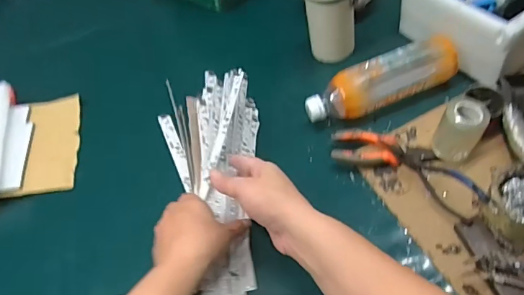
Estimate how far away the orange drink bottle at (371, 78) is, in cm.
59.7
